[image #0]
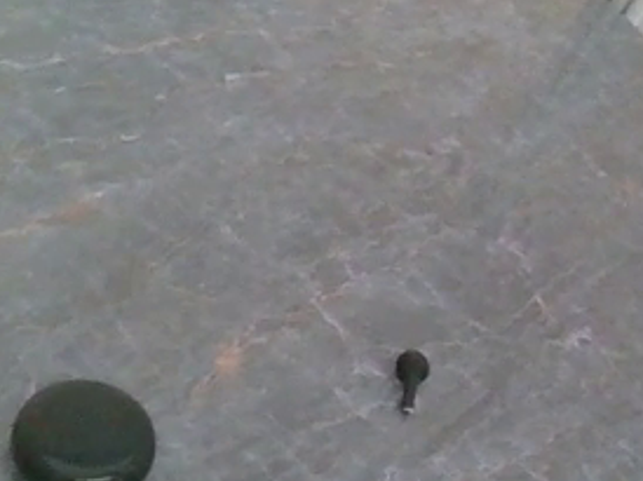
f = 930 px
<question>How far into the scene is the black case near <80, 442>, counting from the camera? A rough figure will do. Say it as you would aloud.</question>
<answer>Thirty-two centimetres.</answer>
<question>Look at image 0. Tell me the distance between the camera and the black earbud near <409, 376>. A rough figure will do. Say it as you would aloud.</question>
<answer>Forty-two centimetres.</answer>
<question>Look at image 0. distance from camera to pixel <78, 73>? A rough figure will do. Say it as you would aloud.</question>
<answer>Fifty centimetres.</answer>
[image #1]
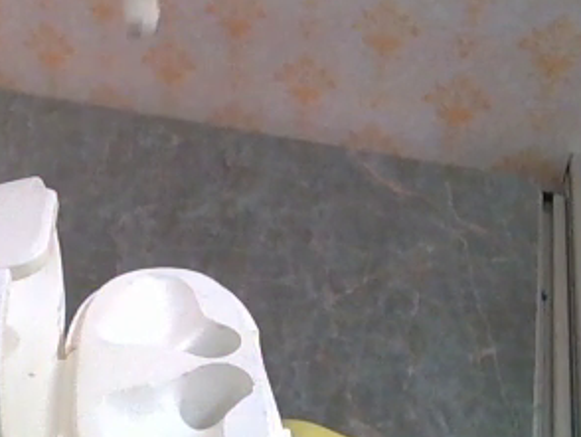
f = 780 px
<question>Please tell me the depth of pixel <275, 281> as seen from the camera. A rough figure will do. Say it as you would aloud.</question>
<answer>Fifty-seven centimetres.</answer>
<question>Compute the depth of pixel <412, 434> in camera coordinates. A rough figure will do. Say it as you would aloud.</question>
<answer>Forty-six centimetres.</answer>
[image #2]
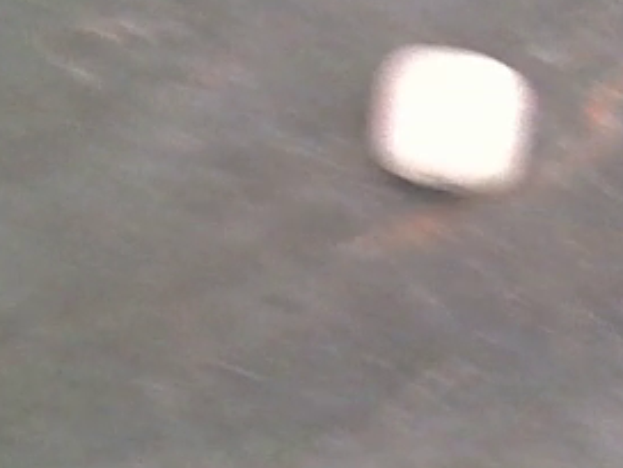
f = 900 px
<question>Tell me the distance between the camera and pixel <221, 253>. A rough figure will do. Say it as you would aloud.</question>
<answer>Twenty-nine centimetres.</answer>
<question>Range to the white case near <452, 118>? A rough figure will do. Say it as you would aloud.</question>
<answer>Twenty-eight centimetres.</answer>
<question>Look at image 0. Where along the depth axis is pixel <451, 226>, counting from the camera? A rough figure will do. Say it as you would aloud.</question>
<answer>Fifty-two centimetres.</answer>
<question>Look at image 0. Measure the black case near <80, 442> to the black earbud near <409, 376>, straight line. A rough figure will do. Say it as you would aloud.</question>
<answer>Sixteen centimetres.</answer>
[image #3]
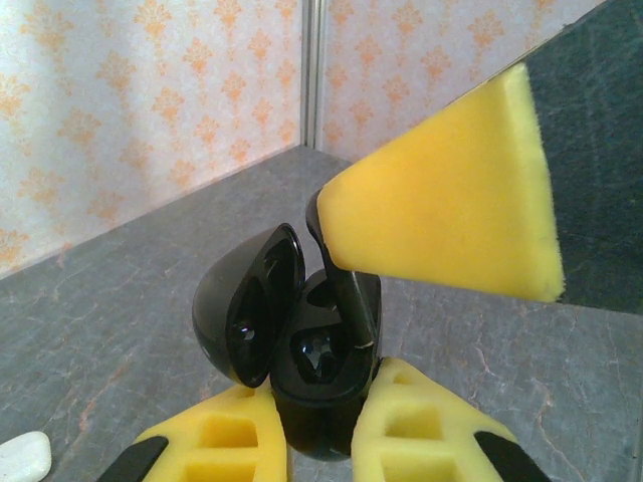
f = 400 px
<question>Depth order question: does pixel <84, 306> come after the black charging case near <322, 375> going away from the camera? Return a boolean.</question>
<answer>True</answer>
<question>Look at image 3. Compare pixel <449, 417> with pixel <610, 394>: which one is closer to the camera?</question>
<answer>Pixel <449, 417>.</answer>
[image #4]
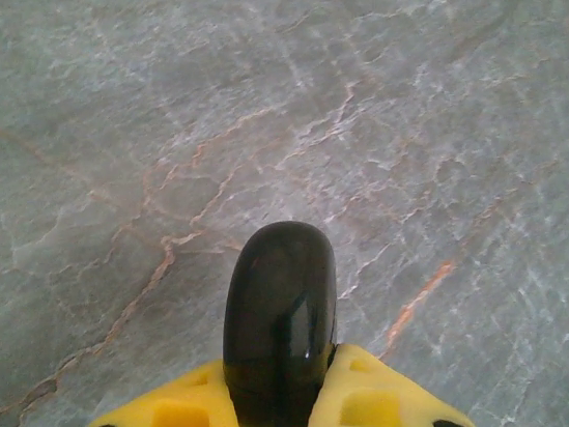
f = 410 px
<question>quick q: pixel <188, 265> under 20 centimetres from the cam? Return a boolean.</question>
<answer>True</answer>
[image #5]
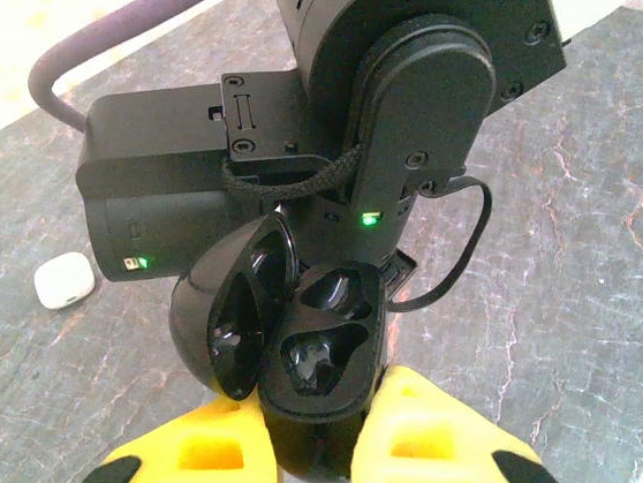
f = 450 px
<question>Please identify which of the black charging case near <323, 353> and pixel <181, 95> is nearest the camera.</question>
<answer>The black charging case near <323, 353>.</answer>
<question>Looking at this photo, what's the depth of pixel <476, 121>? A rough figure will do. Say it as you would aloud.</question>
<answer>Twelve centimetres.</answer>
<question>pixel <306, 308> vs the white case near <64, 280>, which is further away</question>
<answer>The white case near <64, 280>.</answer>
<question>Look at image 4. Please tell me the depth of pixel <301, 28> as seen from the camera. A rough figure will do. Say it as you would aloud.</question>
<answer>Eighteen centimetres.</answer>
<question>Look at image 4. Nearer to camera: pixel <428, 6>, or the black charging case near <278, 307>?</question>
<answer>The black charging case near <278, 307>.</answer>
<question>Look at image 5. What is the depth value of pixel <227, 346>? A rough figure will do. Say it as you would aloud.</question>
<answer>Eight centimetres.</answer>
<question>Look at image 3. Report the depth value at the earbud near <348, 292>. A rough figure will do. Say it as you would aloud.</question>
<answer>Eight centimetres.</answer>
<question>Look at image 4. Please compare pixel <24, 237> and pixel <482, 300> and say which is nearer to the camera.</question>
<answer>Pixel <24, 237>.</answer>
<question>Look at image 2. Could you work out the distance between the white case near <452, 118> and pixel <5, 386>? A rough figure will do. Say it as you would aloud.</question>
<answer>Sixteen centimetres.</answer>
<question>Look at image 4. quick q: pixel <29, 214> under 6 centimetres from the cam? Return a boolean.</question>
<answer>False</answer>
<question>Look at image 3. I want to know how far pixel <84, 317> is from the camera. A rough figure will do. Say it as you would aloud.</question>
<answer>Forty-eight centimetres.</answer>
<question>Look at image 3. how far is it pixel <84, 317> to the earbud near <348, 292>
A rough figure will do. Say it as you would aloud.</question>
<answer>Forty-nine centimetres.</answer>
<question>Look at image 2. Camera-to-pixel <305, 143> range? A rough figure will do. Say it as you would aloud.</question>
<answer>Thirty-one centimetres.</answer>
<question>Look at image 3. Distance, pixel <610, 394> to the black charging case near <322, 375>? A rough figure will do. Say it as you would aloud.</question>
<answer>Forty-nine centimetres.</answer>
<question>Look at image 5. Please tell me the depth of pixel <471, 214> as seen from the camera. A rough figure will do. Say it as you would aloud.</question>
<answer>Forty centimetres.</answer>
